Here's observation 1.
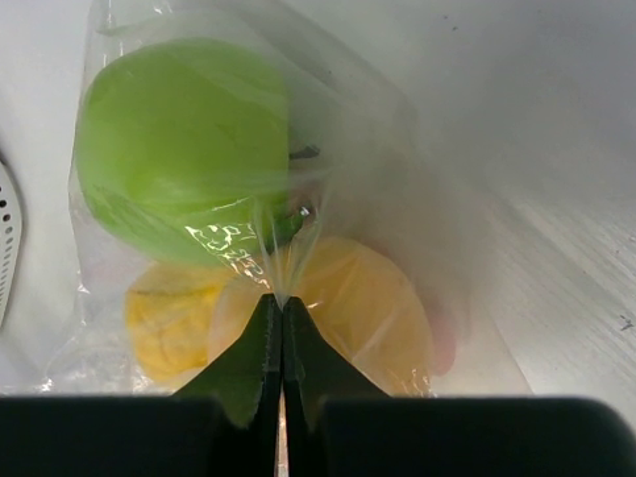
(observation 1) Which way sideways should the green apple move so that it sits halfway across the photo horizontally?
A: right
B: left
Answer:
A: right
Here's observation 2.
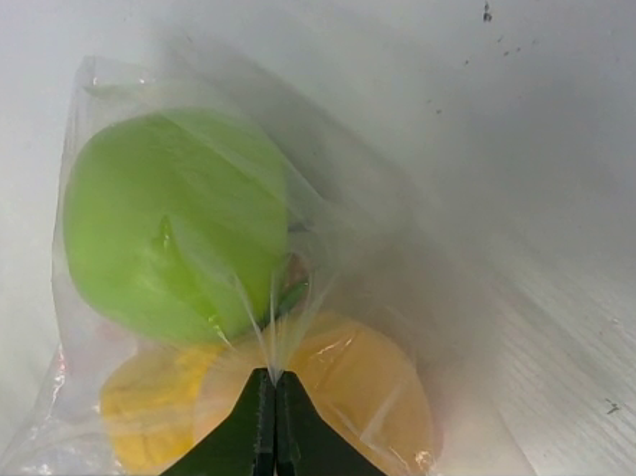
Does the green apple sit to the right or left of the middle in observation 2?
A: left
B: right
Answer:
A: left
